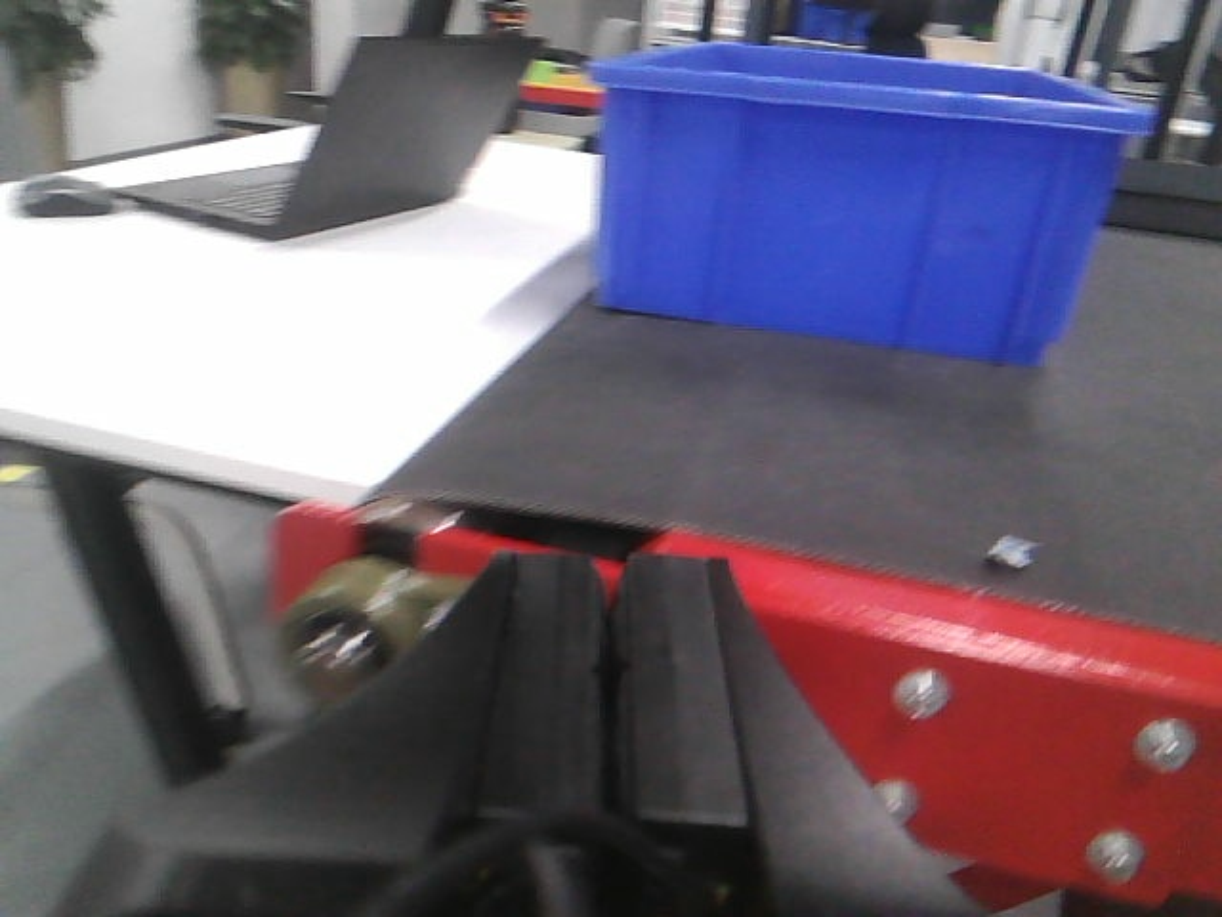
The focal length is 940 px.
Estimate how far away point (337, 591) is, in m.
0.37
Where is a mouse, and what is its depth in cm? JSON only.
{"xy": [67, 193], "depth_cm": 84.9}
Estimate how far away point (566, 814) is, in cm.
7.5
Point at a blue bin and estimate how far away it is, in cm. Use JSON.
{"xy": [860, 190], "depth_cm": 61.8}
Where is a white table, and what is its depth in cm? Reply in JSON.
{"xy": [230, 342], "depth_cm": 63.8}
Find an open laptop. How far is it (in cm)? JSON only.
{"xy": [365, 136], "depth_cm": 85.5}
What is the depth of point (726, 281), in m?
0.67
